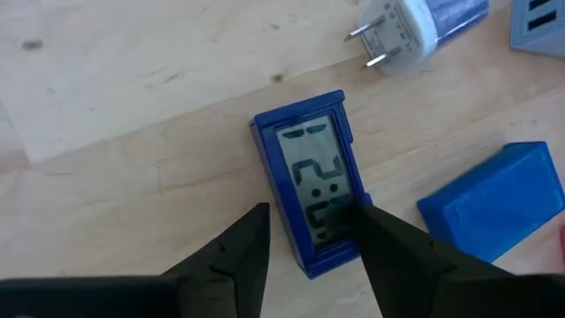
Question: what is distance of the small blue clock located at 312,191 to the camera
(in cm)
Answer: 10 cm

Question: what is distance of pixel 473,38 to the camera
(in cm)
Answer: 12 cm

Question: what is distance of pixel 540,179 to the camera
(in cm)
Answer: 12 cm

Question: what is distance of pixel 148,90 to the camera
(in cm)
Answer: 10 cm

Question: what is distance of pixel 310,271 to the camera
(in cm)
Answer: 10 cm

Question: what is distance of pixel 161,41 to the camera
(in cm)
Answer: 10 cm

